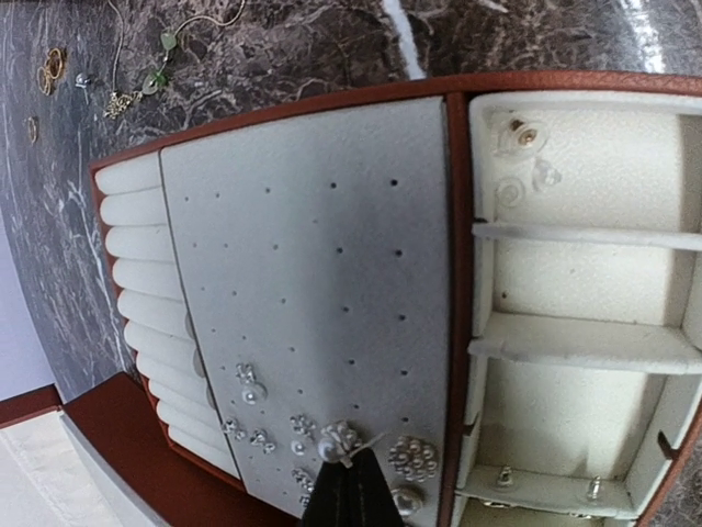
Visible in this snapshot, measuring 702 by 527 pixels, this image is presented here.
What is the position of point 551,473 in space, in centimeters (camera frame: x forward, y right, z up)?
(9.2, 6.5, -6.5)

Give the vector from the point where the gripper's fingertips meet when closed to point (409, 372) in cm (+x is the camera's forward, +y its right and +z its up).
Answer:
(-0.9, 1.3, 2.9)

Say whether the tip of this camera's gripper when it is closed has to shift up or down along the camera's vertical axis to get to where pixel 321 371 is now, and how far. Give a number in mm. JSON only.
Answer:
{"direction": "up", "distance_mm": 26}

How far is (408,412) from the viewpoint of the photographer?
0.286ft

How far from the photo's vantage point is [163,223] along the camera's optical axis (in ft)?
0.40

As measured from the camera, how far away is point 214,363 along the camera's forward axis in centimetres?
12.4

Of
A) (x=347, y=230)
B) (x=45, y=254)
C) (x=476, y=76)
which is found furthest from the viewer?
(x=45, y=254)

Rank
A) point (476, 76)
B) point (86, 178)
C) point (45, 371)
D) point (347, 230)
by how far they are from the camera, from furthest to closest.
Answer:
point (45, 371), point (86, 178), point (347, 230), point (476, 76)

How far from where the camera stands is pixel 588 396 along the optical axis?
81mm

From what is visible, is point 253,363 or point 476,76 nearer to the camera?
point 476,76

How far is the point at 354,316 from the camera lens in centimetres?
8.7

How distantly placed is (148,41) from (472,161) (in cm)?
14.7

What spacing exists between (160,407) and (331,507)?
5.55 inches

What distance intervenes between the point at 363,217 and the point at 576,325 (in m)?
0.06

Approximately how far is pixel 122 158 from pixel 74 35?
13.4 cm

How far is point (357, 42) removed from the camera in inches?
3.47

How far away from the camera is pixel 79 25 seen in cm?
15.6

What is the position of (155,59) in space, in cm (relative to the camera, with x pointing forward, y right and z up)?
(12.9, -7.8, 8.6)

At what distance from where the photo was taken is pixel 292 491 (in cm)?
12.7

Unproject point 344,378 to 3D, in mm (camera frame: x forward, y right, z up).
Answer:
(94, 1, -29)

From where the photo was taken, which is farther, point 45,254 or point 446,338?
point 45,254

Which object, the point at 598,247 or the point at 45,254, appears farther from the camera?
the point at 45,254

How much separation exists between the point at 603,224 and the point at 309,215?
0.07 meters

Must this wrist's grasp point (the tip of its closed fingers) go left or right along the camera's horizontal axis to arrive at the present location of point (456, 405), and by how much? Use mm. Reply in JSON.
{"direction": "right", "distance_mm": 24}

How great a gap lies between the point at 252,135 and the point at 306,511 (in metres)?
0.08

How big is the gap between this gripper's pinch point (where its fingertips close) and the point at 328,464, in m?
0.01

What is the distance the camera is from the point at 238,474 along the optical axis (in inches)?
5.93
